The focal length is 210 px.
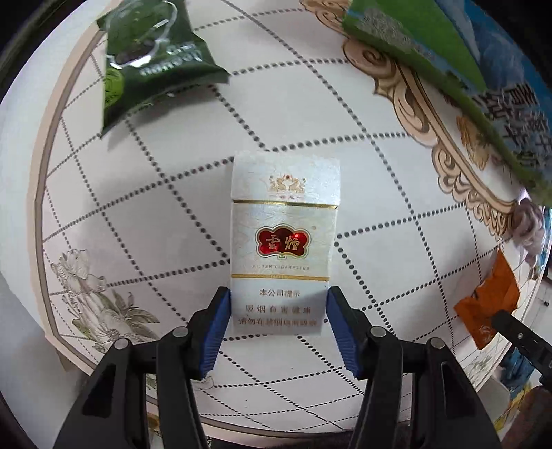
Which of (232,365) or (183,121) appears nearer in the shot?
(183,121)

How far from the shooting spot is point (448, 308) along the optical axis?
12.7 centimetres

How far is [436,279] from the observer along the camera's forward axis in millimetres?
120

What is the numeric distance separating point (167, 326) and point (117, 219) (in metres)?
0.076

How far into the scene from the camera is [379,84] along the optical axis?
0.301 ft

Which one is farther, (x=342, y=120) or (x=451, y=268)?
(x=451, y=268)

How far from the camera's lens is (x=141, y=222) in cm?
10.3

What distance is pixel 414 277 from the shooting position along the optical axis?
11.8cm

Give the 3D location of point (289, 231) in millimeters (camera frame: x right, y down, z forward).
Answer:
(5, -1, 99)

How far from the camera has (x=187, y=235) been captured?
106 millimetres

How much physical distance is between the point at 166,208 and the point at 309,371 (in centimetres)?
14.3

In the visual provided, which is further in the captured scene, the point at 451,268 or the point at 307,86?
the point at 451,268

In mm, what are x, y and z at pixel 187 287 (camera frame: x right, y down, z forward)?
(-52, 31, 112)

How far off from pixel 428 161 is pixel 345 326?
0.110m

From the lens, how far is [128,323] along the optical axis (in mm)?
117

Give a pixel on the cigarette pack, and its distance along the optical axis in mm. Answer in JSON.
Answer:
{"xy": [284, 249], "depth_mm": 100}

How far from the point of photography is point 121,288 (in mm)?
111

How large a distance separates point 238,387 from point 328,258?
4.89 inches
